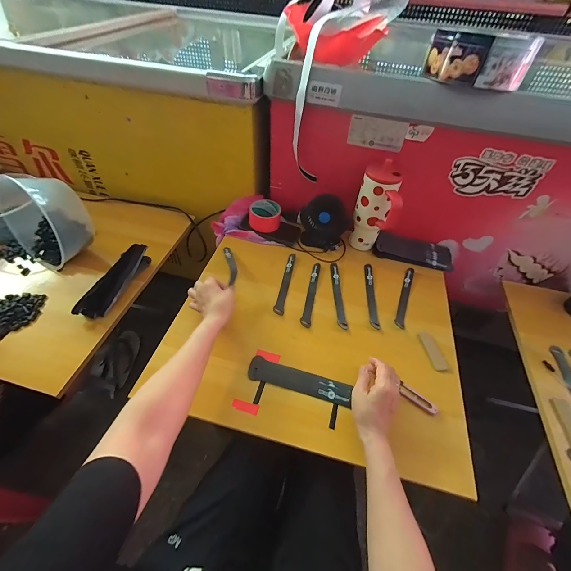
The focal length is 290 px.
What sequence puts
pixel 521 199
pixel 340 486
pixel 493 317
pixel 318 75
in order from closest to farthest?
pixel 340 486
pixel 318 75
pixel 521 199
pixel 493 317

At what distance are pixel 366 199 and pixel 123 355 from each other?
1.069 meters

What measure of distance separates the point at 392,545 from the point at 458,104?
0.743 metres

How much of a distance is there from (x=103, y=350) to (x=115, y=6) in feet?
6.686

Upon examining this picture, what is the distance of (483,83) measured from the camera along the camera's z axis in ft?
1.704

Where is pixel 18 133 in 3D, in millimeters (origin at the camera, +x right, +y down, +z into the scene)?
(-976, -553, 1046)

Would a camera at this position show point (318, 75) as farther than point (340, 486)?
Yes

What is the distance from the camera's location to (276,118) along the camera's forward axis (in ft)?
2.295

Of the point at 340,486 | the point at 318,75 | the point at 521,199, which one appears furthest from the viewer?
the point at 521,199

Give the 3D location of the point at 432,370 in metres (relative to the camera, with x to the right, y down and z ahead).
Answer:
(0.298, 0.173, 0.584)

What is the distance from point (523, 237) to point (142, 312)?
1.318 metres

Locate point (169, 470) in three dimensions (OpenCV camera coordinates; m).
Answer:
(-0.350, 0.561, 0.867)

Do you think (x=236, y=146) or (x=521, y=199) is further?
(x=236, y=146)

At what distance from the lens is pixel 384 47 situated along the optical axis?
1.880 metres

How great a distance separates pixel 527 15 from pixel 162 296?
8.158 ft

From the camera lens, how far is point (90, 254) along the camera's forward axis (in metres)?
0.830

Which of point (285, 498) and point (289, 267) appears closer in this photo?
point (285, 498)

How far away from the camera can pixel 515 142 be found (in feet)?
1.923

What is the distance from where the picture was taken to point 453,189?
697 mm

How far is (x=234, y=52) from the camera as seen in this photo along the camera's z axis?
2.001m

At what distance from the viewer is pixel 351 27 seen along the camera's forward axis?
568mm

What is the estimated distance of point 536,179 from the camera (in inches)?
24.77

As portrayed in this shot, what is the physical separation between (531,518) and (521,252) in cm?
77.6
